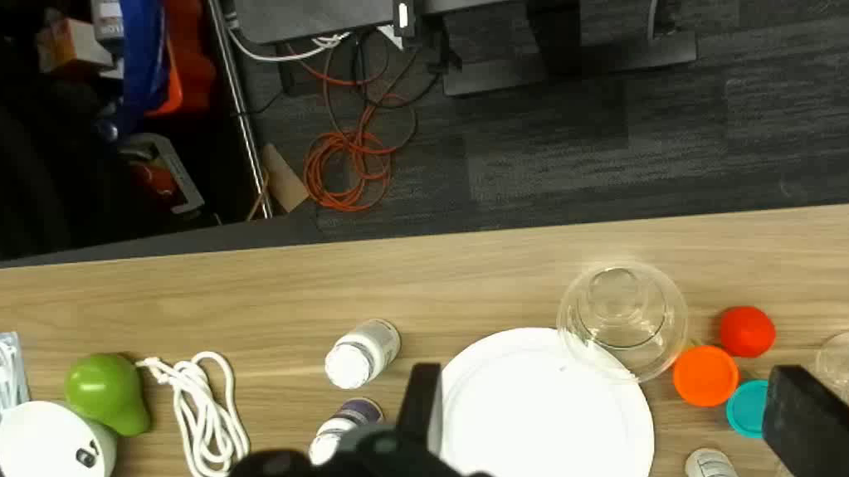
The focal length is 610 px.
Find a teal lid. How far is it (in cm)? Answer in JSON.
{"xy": [744, 407], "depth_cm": 51.0}
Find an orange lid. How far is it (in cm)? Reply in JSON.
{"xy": [706, 375], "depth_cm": 50.7}
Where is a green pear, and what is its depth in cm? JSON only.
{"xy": [106, 391], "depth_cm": 60.1}
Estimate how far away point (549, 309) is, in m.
0.569
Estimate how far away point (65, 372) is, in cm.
66.1
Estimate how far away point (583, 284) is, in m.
0.559
